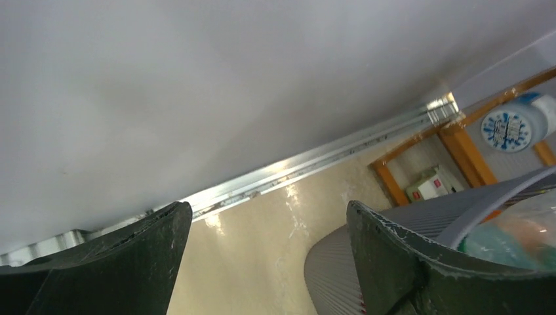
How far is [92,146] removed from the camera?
0.188 meters

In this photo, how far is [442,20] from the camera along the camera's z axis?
0.229 m

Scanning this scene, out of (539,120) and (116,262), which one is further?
(539,120)

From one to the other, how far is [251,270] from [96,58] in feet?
1.216

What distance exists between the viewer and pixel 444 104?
61.8cm

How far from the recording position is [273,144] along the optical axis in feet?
1.231

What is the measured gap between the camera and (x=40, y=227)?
0.301 m

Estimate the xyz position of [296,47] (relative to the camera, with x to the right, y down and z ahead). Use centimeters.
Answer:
(0.9, -7.1, 17.7)

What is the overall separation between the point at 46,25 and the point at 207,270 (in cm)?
37.5

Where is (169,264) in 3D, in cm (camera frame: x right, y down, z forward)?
(-4.7, 4.4, 11.8)

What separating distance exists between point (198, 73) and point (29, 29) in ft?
0.248

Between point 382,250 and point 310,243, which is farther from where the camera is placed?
point 310,243

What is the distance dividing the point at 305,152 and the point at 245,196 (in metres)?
0.136

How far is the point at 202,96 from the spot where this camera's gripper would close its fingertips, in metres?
0.089

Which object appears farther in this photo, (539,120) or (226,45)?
(539,120)

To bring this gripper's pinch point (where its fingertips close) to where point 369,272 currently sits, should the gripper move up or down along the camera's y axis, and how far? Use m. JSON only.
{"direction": "down", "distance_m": 0.020}

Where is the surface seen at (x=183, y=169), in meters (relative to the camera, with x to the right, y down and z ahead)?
(-0.109, 0.010, 0.311)

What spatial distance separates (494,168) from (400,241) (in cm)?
40.0

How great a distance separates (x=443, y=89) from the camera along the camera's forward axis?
1.788 ft

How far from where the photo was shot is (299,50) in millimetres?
182

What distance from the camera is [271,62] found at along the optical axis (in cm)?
18.0

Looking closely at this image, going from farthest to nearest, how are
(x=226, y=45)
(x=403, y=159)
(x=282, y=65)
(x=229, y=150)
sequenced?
(x=403, y=159), (x=229, y=150), (x=282, y=65), (x=226, y=45)

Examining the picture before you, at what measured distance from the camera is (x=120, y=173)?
24.8 cm

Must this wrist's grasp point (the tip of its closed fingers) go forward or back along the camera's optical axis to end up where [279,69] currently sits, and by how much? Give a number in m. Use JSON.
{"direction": "forward", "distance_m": 0.047}

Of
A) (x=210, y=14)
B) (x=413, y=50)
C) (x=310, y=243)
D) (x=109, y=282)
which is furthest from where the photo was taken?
(x=310, y=243)

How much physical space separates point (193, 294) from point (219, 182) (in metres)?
0.165

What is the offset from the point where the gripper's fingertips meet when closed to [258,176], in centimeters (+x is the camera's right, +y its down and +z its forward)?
(-3.2, 0.3, 32.0)
